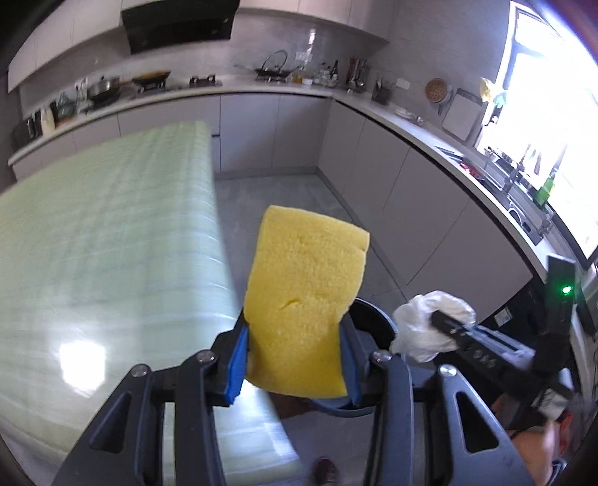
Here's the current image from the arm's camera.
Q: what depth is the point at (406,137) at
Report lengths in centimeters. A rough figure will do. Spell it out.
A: Ninety-seven centimetres
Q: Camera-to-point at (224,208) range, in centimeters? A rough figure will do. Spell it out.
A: One hundred fifty-six centimetres
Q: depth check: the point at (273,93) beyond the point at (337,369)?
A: Yes
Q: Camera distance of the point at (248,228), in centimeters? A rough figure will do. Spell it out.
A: One hundred forty-seven centimetres
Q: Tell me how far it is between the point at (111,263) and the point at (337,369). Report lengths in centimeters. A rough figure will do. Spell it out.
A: Twenty-five centimetres
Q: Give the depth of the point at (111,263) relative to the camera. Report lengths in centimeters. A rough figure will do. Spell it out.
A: Twenty centimetres
